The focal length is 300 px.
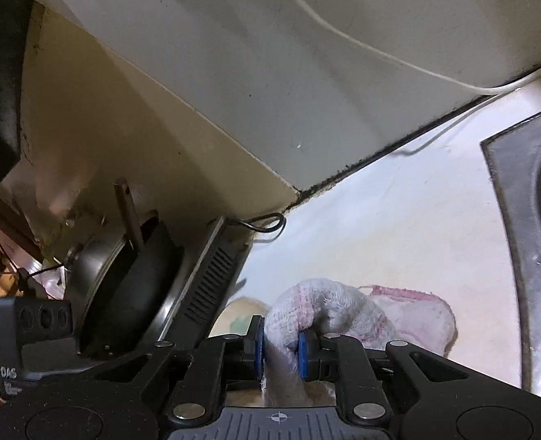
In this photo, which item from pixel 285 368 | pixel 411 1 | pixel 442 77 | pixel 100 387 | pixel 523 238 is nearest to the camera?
pixel 100 387

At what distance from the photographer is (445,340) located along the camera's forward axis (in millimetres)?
153

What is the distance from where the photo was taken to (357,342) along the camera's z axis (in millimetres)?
90

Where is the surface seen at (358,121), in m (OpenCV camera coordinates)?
(0.116, -0.133, 0.388)

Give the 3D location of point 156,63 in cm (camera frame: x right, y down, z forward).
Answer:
(-17.2, -23.9, 40.0)

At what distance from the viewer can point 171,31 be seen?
1.161 feet

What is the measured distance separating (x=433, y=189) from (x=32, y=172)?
1054 mm

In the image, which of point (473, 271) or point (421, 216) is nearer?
point (473, 271)

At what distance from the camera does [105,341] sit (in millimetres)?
403

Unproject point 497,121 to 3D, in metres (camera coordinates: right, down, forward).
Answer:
(0.242, -0.112, 0.253)

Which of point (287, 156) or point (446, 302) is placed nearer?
point (446, 302)

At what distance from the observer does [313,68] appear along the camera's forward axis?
1.150 feet

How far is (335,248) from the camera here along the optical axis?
0.364 metres

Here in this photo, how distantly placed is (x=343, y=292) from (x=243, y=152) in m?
0.394

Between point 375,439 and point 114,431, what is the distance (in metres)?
0.049

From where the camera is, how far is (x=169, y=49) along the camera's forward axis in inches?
14.84

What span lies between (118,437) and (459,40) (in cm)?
39.8

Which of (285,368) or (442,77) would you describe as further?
(442,77)

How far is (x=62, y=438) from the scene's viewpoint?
0.118 ft

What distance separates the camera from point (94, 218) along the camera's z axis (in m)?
0.792

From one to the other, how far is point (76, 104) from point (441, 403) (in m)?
0.683

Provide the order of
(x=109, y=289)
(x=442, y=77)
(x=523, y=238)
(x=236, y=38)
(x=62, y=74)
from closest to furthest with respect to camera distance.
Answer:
(x=523, y=238), (x=442, y=77), (x=236, y=38), (x=109, y=289), (x=62, y=74)

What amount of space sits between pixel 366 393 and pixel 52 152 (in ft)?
2.840
